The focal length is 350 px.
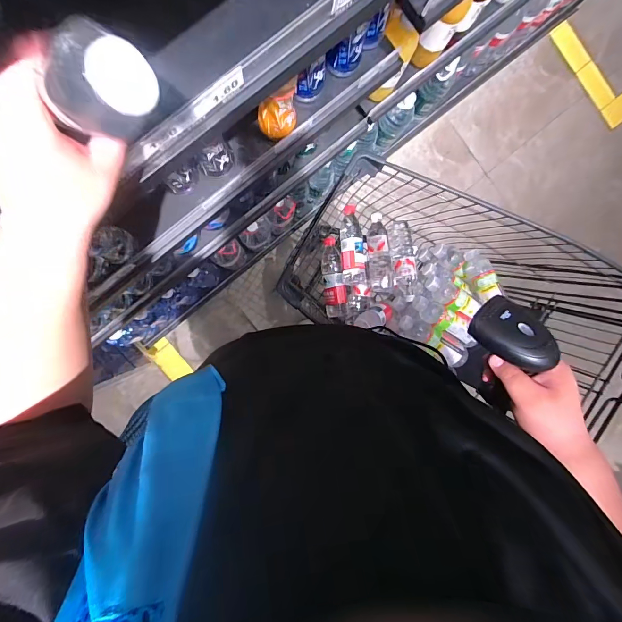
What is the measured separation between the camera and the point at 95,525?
0.187 meters

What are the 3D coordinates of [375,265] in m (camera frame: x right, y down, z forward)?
(0.186, -0.130, 1.011)

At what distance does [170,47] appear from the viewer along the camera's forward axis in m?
0.390

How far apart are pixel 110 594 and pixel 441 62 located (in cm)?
126.7

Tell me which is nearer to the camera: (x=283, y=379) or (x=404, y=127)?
(x=283, y=379)

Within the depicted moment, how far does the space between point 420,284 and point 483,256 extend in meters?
0.181

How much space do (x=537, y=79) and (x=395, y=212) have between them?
119.9 centimetres

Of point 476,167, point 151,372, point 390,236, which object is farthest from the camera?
point 476,167

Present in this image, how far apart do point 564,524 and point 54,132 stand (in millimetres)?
460

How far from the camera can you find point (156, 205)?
0.658 m

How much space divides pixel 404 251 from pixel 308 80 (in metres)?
0.517

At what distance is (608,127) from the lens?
1576 millimetres

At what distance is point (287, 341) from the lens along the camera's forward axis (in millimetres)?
469

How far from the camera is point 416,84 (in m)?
0.993

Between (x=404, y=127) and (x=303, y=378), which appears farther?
(x=404, y=127)

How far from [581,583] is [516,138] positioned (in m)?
1.804

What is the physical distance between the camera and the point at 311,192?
4.020 ft

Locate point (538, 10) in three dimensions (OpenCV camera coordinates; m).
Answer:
(0.761, -1.005, 1.170)

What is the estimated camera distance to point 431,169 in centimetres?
153.9

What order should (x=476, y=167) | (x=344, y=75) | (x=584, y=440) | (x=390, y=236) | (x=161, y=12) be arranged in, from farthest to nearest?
(x=476, y=167)
(x=390, y=236)
(x=344, y=75)
(x=161, y=12)
(x=584, y=440)

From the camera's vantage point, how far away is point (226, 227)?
0.921 m

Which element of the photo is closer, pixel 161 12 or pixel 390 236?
pixel 161 12

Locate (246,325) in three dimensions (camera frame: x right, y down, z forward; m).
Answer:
(-0.277, 0.061, 1.493)
